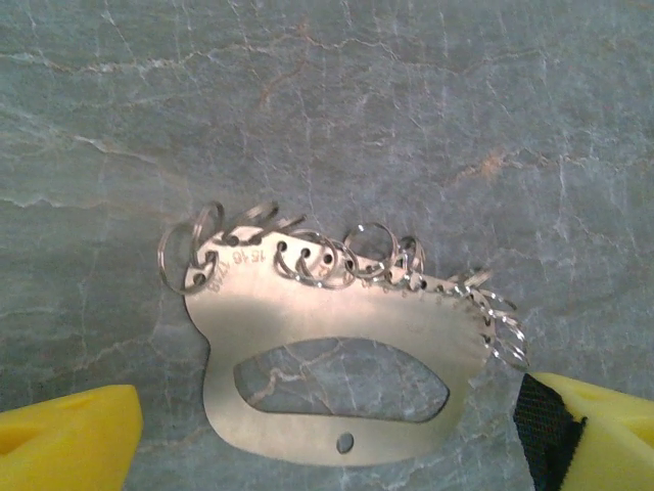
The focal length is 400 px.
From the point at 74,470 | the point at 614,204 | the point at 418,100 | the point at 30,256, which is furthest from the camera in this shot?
the point at 614,204

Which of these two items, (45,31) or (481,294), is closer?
(45,31)

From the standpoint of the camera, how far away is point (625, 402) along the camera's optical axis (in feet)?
0.234

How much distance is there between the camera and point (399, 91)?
18.4cm

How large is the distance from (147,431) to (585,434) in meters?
0.121

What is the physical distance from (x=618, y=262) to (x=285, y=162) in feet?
0.782

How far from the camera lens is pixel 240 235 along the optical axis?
5.74 inches

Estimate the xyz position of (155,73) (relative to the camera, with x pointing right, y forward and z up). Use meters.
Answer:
(-0.057, 0.136, 0.059)

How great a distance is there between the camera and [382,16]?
0.182m

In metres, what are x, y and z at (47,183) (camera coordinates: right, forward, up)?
(-0.083, 0.120, 0.019)

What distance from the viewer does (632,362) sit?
26.2 centimetres

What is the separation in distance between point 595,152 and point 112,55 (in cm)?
27.4

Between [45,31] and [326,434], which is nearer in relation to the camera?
[45,31]

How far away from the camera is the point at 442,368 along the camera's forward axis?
18.7 cm

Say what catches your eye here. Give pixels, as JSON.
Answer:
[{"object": "keyring", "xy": [308, 308]}]

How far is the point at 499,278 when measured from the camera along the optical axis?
0.208 metres

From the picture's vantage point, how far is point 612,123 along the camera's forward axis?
268mm

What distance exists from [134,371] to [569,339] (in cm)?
23.1
